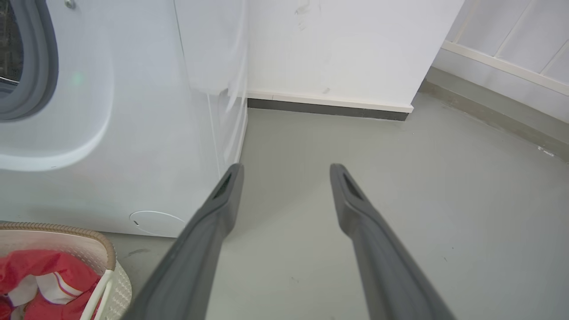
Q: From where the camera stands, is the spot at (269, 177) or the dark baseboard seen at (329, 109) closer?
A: spot at (269, 177)
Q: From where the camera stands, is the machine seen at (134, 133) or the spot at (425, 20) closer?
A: machine seen at (134, 133)
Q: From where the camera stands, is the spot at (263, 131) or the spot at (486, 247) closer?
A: spot at (486, 247)
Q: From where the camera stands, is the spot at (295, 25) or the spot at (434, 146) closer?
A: spot at (295, 25)
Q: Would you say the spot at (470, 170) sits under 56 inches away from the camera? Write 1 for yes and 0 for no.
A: 1
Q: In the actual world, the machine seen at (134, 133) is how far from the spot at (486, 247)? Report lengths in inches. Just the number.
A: 31.8
